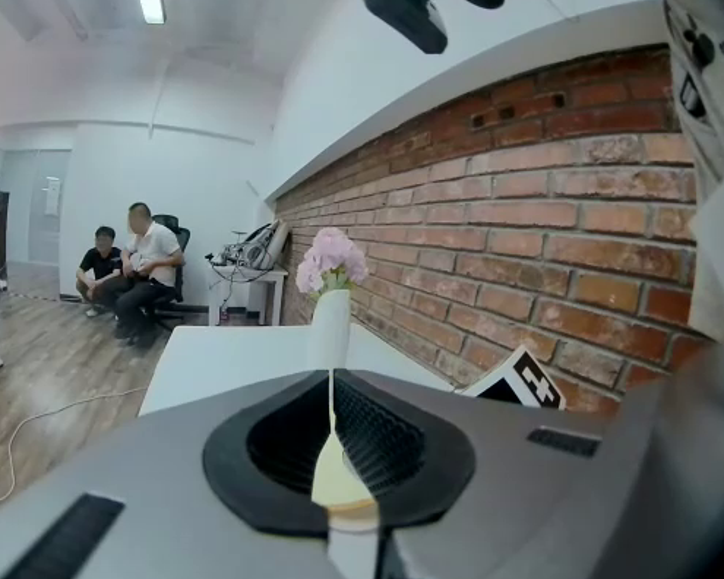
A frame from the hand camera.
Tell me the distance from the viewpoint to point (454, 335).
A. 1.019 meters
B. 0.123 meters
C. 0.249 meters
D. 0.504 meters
D

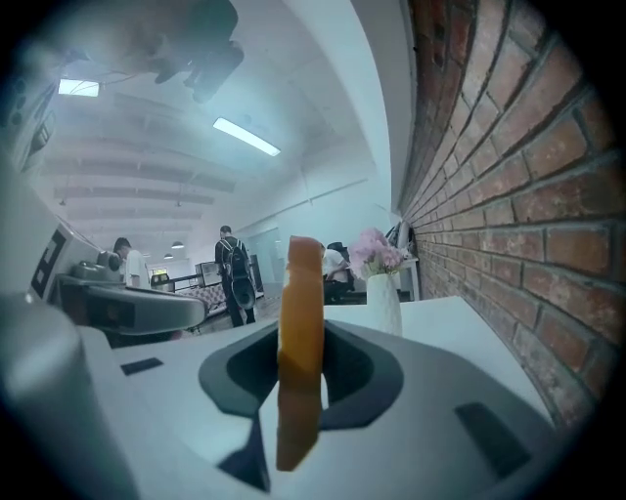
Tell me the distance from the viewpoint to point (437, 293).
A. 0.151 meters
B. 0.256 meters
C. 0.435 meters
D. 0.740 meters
D

